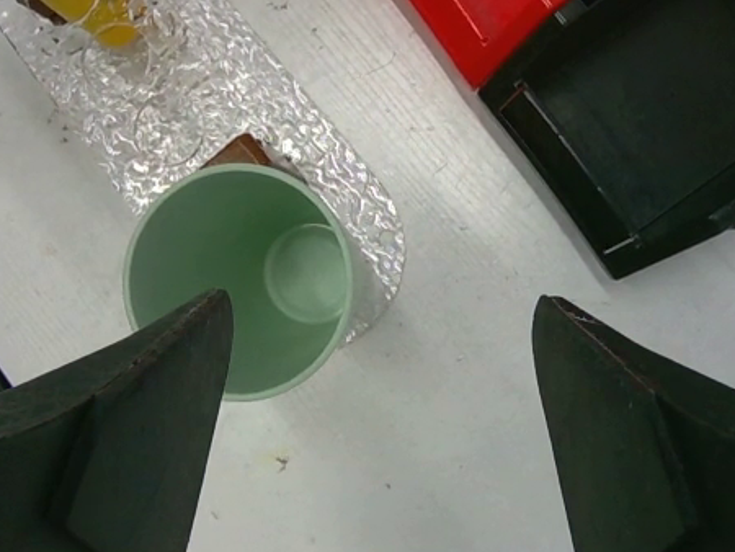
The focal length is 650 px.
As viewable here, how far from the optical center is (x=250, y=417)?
37.5 centimetres

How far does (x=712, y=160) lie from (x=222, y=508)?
33.4cm

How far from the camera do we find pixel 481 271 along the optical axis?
35.6 cm

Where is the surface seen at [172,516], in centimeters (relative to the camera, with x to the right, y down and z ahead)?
(-3.4, 4.2, 11.6)

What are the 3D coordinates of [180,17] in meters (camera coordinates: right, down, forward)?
(-0.111, -0.154, 0.374)

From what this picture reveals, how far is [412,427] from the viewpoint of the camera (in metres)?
0.36

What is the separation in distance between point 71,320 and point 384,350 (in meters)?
0.19

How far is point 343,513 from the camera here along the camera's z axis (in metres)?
0.37

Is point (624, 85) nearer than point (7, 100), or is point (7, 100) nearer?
point (624, 85)

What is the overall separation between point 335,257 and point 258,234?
0.155ft

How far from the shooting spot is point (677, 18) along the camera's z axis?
33.6cm

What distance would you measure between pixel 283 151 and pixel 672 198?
0.22 meters

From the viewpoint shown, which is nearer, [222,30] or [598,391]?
[598,391]

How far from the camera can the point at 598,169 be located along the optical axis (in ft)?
1.12

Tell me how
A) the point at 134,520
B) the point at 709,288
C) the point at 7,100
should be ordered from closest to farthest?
the point at 134,520, the point at 709,288, the point at 7,100

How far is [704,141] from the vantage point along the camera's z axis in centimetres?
33.5

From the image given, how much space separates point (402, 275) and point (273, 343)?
8.9 cm

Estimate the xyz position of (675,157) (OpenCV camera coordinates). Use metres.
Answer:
(0.167, -0.064, 0.337)

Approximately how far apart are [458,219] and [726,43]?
175mm

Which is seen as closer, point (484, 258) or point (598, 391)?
point (598, 391)

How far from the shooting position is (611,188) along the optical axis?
1.121ft

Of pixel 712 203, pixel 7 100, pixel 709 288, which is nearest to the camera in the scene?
pixel 712 203

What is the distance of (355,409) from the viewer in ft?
1.20
